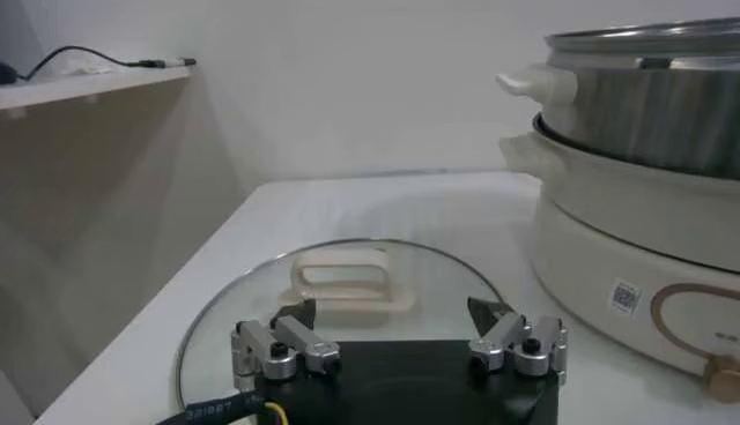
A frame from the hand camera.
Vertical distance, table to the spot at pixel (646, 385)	0.0 centimeters.
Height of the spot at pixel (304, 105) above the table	13.1 centimeters.
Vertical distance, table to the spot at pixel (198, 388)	0.0 centimeters.
